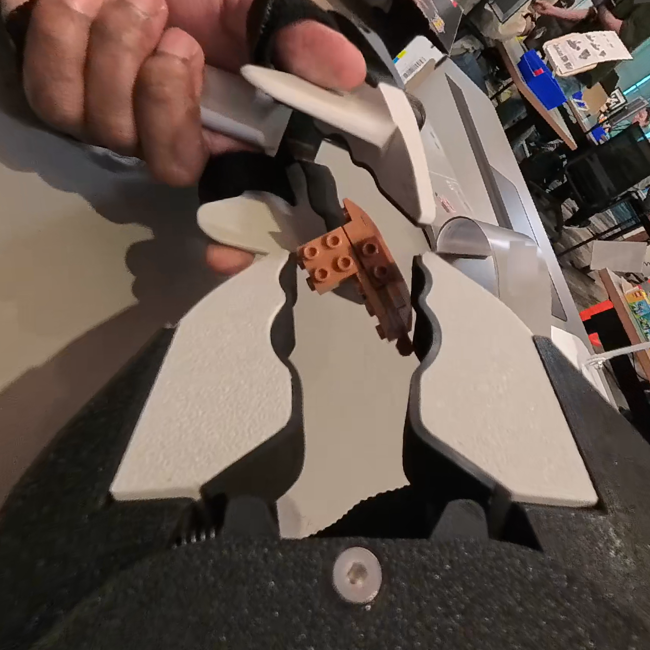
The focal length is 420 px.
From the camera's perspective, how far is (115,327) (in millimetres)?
182

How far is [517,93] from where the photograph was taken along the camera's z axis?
3.475 meters

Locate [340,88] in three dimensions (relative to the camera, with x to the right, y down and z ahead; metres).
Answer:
(0.006, -0.083, 0.138)

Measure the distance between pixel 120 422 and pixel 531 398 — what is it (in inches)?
2.89

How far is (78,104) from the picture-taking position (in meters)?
0.152

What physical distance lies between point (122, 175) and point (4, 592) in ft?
0.638

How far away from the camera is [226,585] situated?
0.053 meters

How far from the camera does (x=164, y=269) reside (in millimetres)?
205

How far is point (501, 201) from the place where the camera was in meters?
0.583

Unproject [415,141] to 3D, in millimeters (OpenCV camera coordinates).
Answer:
(30, -61, 130)

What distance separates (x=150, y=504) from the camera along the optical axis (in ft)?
0.216

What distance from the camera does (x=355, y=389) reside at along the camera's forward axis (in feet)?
0.844

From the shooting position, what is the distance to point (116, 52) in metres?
0.139

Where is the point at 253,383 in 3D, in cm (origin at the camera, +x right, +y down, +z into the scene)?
(-1.3, 1.0, 8.3)

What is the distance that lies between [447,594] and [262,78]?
12.6 cm
